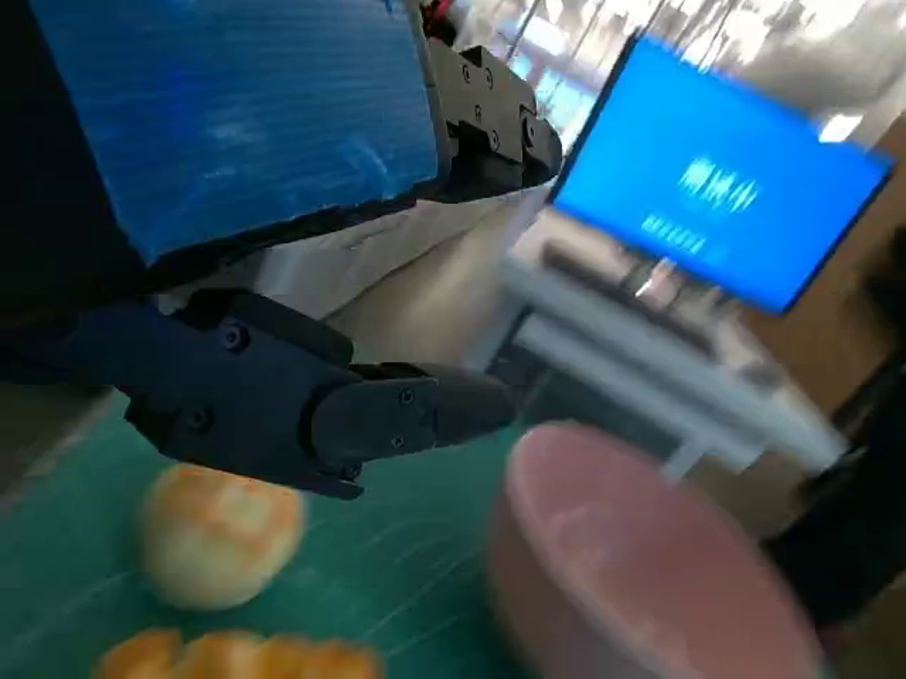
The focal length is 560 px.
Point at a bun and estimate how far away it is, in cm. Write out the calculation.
Location: (221, 531)
Endpoints: (137, 525), (289, 561)
Span in pixels = sqrt((289 - 137)^2 + (561 - 525)^2) = 156 px
True span ≈ 7.0 cm
Depth = focal length * true span / span in pixels = 560 * 7.0 / 156 = 25.1 cm
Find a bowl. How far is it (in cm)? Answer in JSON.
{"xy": [637, 560], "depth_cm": 38.7}
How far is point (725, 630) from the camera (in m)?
0.34
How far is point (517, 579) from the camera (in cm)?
27.1
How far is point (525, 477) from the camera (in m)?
0.35
